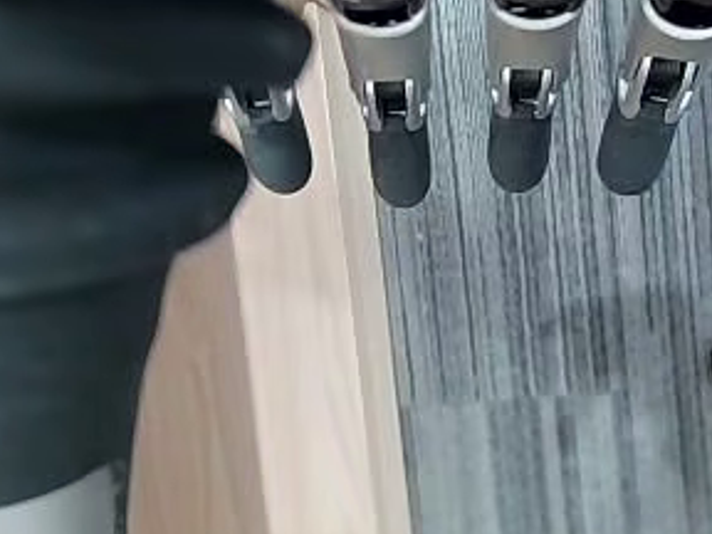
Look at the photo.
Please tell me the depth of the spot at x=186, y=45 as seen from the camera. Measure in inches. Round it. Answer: 2 in
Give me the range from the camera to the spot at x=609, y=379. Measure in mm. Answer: 621 mm
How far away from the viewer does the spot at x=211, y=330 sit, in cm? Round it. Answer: 72 cm
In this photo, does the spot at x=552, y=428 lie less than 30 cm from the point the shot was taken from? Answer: nope
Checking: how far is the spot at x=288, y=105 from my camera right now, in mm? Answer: 125 mm
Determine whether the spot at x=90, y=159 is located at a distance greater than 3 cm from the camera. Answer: yep
